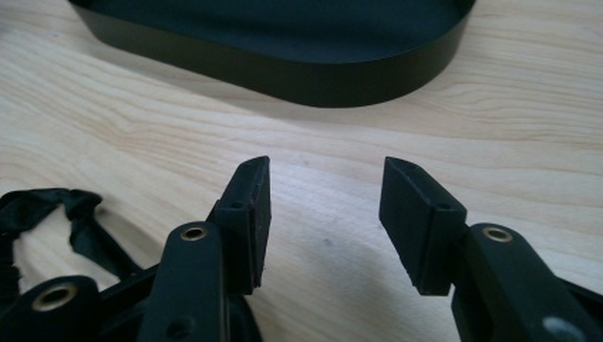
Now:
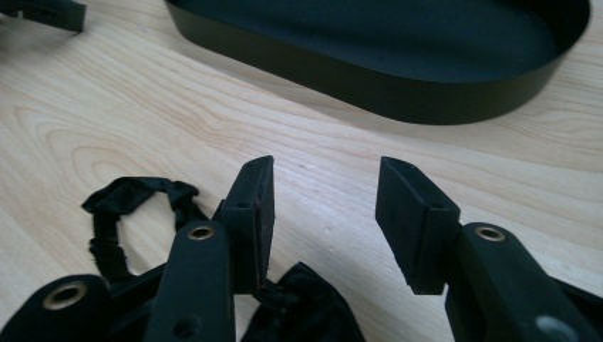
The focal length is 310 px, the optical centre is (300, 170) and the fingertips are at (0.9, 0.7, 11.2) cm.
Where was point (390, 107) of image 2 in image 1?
[305, 94]
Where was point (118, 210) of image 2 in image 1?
[18, 226]
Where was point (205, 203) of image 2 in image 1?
[112, 209]
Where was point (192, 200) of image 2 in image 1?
[96, 208]
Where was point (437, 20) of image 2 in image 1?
[350, 2]
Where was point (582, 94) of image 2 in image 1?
[482, 66]
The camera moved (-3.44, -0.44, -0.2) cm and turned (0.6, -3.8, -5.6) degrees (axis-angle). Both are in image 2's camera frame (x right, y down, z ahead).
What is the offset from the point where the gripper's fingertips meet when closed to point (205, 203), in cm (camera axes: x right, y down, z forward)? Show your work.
Match in image 1: (112, 209)
Lens distortion: small
Without the rotation = (112, 209) rotated by (-0.6, 3.8, 5.6) degrees = (136, 194)
Parallax in x = 136 - 205 = -69 px
Pixels from centre = 136 - 300 = -164 px
Depth = (focal length * move right - pixels from centre * move ahead) / parallax = (310 * (-3.44) - (-164) * (-0.2)) / (-69) = (-1066.4 - 32.8) / (-69) = -1099.2 / (-69) = 15.9 cm
Right of the camera = (x - centre x) * depth / focal length = (205 - 300) * 15.9 / 310 = -4.9 cm
Down from the camera = (y - centre y) * depth / focal length = (203 - 170) * 15.9 / 310 = 1.7 cm
From the fingertips = (right, down, depth) - fingertips = (-4.9, 1.7, 15.9) - (0.9, 0.7, 11.2) = (-5.8, 1.0, 4.7) cm
Between the fingers? no
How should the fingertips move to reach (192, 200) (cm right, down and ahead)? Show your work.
Match in image 1: (96, 208)
Lens distortion: small
Without the rotation = (96, 208) rotated by (-0.6, 3.8, 5.6) degrees = (121, 191)
Parallax in x = 121 - 192 = -71 px
Pixels from centre = 121 - 300 = -179 px
Depth = (focal length * move right - pixels from centre * move ahead) / parallax = (310 * (-3.44) - (-179) * (-0.2)) / (-71) = (-1066.4 - 35.8) / (-71) = -1102.2 / (-71) = 15.5 cm
Right of the camera = (x - centre x) * depth / focal length = (192 - 300) * 15.5 / 310 = -5.4 cm
Down from the camera = (y - centre y) * depth / focal length = (200 - 170) * 15.5 / 310 = 1.5 cm
From the fingertips = (right, down, depth) - fingertips = (-5.4, 1.5, 15.5) - (0.9, 0.7, 11.2) = (-6.3, 0.8, 4.3) cm
Between the fingers? no
